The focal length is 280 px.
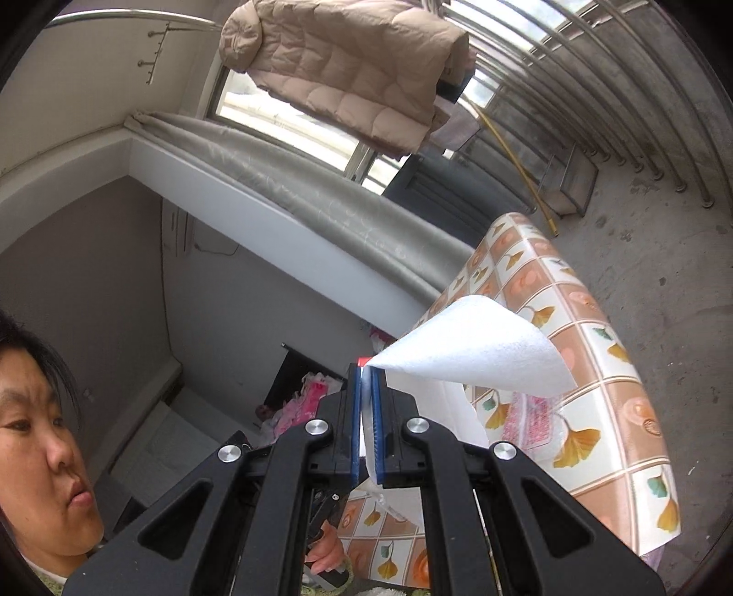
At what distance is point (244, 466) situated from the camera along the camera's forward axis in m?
0.06

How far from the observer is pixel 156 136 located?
1166 millimetres

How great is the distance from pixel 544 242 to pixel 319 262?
103.2 centimetres

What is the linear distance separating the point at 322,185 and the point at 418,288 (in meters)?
0.63

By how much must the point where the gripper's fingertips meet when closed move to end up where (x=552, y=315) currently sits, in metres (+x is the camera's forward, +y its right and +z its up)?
(0.193, 0.254, 0.021)

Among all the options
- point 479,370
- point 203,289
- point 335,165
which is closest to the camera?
point 479,370

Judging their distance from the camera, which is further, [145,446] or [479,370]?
[145,446]

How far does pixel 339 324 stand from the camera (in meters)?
2.33

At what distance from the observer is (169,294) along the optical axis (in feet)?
9.53

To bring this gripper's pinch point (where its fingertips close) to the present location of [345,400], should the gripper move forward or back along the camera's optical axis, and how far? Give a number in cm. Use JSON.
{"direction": "back", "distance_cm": 3.1}

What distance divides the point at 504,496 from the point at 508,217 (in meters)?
0.77

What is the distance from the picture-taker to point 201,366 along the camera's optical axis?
11.606ft

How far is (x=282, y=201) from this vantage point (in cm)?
120.3

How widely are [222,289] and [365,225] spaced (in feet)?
6.34

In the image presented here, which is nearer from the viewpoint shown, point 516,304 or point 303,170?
point 516,304

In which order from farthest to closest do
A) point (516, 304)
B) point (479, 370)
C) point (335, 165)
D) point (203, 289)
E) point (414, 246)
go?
point (203, 289)
point (335, 165)
point (414, 246)
point (516, 304)
point (479, 370)

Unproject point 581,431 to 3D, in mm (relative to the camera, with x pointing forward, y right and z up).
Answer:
(186, 204, -119)

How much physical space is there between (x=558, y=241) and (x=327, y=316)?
70.19 inches

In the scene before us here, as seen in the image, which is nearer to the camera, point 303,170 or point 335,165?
point 303,170

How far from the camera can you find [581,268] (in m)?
0.87

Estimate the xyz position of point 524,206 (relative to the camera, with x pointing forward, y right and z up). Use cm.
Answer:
(148.4, 100.2, 60.7)

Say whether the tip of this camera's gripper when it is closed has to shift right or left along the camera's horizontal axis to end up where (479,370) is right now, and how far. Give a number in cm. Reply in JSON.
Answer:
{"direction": "right", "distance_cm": 5.4}

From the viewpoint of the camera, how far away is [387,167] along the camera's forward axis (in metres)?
1.63

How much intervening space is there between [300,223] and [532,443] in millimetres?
1228

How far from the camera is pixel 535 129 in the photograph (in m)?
1.20

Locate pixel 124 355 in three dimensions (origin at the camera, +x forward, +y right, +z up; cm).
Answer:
(254.1, -299.5, -63.3)

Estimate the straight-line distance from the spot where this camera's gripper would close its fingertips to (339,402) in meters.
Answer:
0.03
